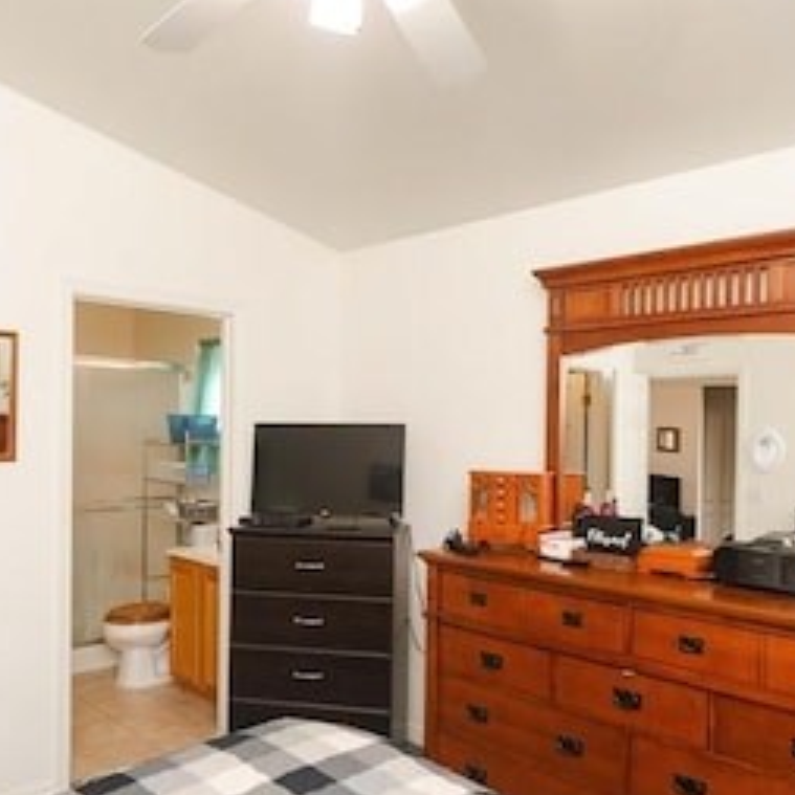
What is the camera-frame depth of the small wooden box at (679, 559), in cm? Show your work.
Edge pixels: (635, 560), (712, 560)
Physical size across the view ≈ 23.5 cm
Size in pixels = 712 - 635 = 77 px
Focal length ≈ 780 px
Depth = focal length · physical size / size in pixels = 780 · 23.5 / 77 = 238.1 cm
